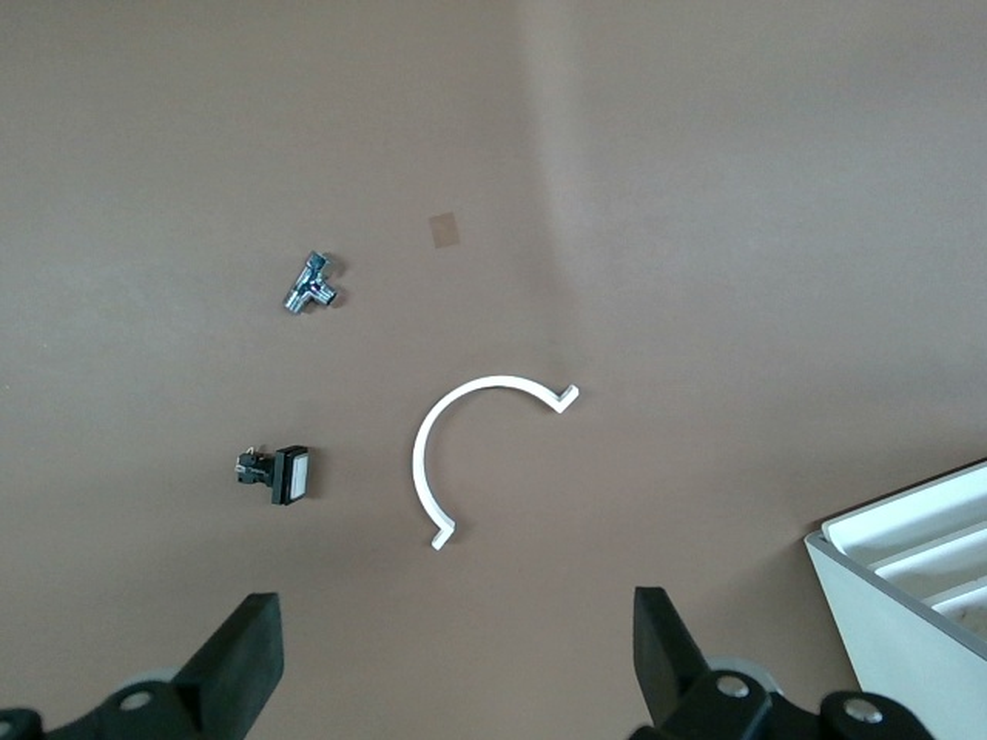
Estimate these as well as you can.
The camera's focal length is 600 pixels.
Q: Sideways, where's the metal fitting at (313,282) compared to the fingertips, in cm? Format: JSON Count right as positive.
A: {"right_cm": -16.0}
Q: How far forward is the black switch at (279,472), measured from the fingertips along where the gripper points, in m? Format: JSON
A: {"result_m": 0.373}
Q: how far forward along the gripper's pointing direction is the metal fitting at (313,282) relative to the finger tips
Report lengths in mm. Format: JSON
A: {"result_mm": 397}
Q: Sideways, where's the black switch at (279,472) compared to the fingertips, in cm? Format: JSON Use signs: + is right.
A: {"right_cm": -18.9}
